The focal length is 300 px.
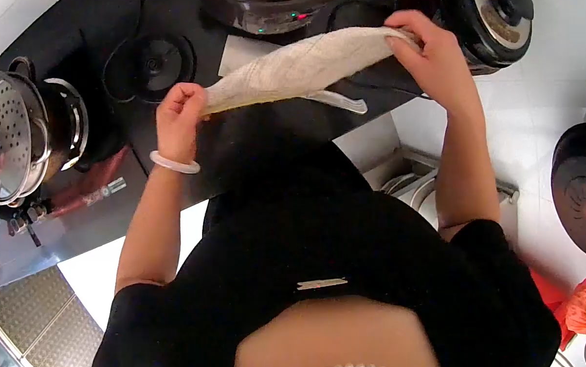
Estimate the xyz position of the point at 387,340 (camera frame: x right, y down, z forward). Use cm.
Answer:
(6.5, 10.2, 16.9)

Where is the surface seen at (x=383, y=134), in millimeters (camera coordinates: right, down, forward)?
(394, -199, 1241)

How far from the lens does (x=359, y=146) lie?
1.18 m

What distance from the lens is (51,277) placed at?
3.671ft

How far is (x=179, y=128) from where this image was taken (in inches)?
13.75

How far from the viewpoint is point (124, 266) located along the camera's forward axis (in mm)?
340

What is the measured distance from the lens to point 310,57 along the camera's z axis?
35.1 cm

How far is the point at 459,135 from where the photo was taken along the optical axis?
287 millimetres

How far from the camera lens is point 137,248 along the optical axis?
1.127ft

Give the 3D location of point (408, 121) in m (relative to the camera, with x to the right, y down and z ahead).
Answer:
(0.549, -0.269, 1.304)

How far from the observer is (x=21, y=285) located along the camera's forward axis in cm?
87.8

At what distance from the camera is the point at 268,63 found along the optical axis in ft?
1.18

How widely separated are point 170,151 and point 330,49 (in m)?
0.24
